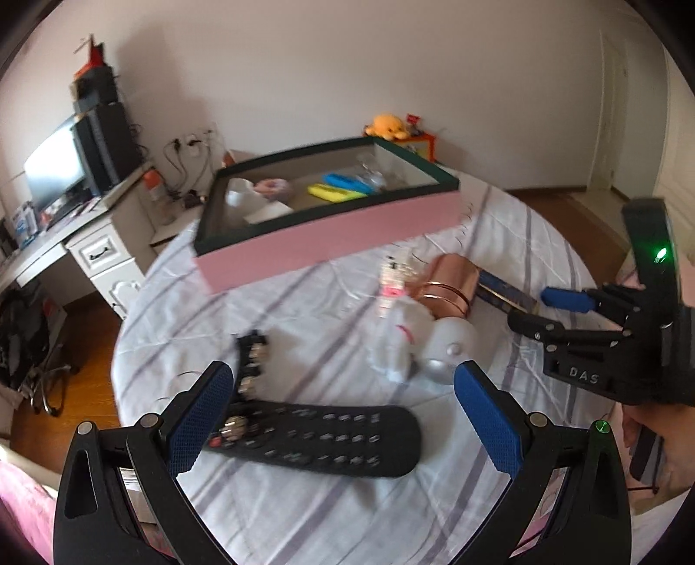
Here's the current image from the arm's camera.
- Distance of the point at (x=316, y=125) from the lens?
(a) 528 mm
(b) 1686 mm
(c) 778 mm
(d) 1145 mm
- (d)
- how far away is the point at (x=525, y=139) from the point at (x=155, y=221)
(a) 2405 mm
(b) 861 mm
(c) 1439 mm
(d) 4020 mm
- (a)
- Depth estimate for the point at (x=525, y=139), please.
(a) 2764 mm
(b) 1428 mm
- (b)
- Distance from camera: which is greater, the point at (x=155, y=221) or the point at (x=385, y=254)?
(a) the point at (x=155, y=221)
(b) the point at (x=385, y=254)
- (a)
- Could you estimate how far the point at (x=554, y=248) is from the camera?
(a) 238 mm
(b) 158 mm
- (a)
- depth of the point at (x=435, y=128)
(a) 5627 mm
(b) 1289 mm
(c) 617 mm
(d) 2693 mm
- (b)
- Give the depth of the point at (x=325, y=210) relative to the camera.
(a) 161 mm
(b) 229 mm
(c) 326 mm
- (b)
